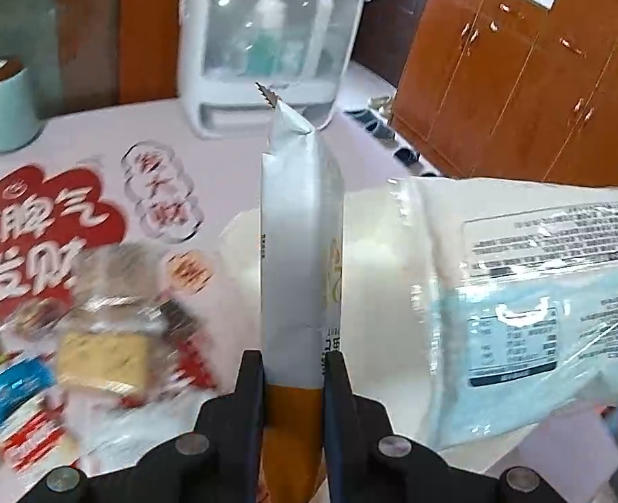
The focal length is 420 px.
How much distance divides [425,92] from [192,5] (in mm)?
1855

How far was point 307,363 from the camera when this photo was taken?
0.10 m

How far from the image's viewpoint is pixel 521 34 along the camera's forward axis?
1.51 metres

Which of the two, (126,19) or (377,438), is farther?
(126,19)

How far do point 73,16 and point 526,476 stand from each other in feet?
2.56

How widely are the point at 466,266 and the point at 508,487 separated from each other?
9.2cm

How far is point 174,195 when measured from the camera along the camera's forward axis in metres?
0.53

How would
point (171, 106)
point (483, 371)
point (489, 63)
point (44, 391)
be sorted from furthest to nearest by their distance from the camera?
1. point (489, 63)
2. point (171, 106)
3. point (44, 391)
4. point (483, 371)

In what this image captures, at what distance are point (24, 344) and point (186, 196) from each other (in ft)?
0.93

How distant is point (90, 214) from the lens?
1.560 ft

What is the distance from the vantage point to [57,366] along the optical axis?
30.9 centimetres

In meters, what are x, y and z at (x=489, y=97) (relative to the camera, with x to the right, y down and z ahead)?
(0.860, -0.724, 1.765)

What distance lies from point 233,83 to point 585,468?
0.69m

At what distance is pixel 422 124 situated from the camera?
7.113 ft

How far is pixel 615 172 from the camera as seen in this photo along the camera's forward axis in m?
1.33

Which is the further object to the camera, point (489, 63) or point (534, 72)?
point (489, 63)

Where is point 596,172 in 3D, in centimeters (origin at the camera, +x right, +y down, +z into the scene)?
(118.0, -32.4, 140.9)

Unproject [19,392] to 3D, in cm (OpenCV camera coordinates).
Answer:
(-25.1, 12.3, 28.8)

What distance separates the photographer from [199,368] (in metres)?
0.38

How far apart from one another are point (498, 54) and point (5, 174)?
6.322ft

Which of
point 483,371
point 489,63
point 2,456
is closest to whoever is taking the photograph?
point 483,371

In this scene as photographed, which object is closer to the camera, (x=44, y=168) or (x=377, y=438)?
(x=377, y=438)

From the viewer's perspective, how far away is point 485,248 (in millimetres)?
147
